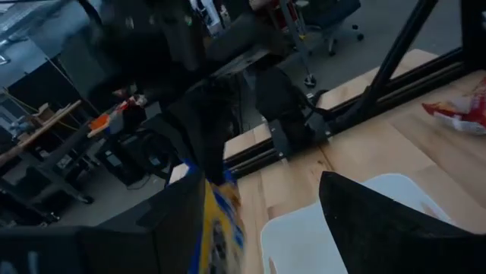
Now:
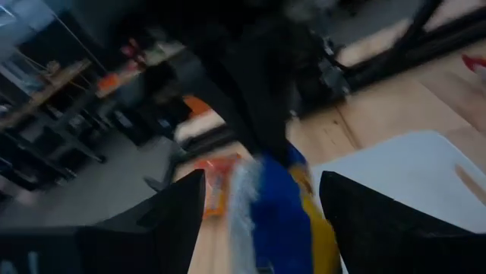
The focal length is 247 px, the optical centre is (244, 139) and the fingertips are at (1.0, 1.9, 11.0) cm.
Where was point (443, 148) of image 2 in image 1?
[411, 188]
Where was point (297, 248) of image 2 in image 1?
out of view
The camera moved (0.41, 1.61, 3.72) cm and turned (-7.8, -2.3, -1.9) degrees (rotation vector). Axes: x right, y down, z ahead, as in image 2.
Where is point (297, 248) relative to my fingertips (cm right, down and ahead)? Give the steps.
Same point in image 1: out of view, so can't triangulate
Estimated depth ≈ 9.4 cm
Right of the camera = (x - centre x) · depth / focal length = (297 - 244) · 9.4 / 247 = 2.0 cm
Down from the camera = (y - centre y) · depth / focal length = (248 - 139) · 9.4 / 247 = 4.1 cm
From the fingertips = (right, down, depth) - fingertips = (2.0, 4.1, 9.4) - (1.0, 1.9, 11.0) = (1.0, 2.2, -1.6) cm
Would closing now pinch that exact spot? maybe
